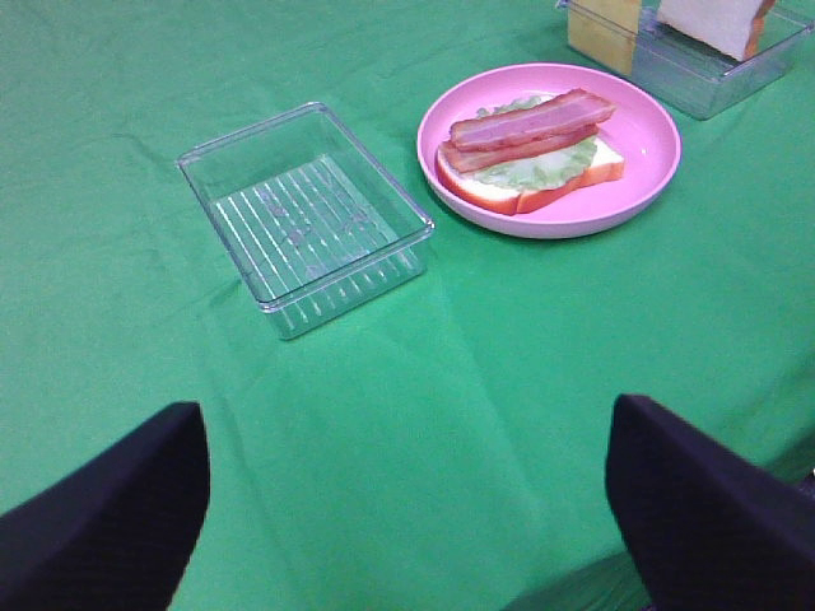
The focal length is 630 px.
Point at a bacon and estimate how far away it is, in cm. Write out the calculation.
Position in the image: (576, 108)
Edges: (453, 144), (608, 101)
Size in pixels = √((608 − 453)² + (144 − 101)²) = 161 px
True size ≈ 13.6 cm
Distance = focal length × true size / size in pixels = 630 × 13.6 / 161 = 53.2 cm
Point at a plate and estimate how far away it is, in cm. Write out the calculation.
Position in the image: (641, 130)
Edges: (418, 150), (680, 150)
Size in pixels = 680 − 418 = 262 px
True size ≈ 20.7 cm
Distance = focal length × true size / size in pixels = 630 × 20.7 / 262 = 49.8 cm
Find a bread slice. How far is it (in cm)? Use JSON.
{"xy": [502, 200], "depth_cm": 48.6}
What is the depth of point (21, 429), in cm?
40.9
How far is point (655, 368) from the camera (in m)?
0.40
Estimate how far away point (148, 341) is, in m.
0.45
